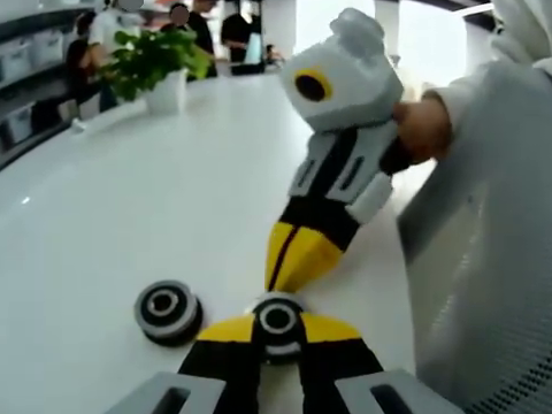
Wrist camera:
In terms of distance from the camera, does the surface at <421, 252> exceed the surface at <420, 81>? True or false?

False.

What distance is the surface at <227, 85> from the camera at, in cm?

Approximately 119.6 cm.

Could you work out the distance between the surface at <342, 201> and the surface at <306, 16>, in cm?

Approximately 549.8 cm.

How much is the distance from the surface at <367, 194> to the surface at <450, 120>, in cm?

Approximately 13.2 cm.

